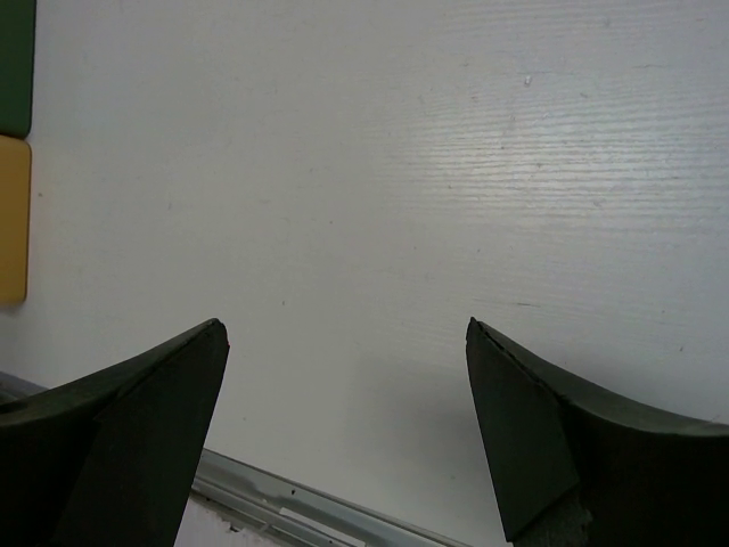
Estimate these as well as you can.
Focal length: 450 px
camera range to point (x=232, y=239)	35.6 centimeters.
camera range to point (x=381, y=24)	29.4 centimeters.
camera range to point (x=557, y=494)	8.0 centimeters.
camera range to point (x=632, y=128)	23.3 centimeters.
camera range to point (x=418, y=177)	28.6 centimeters.
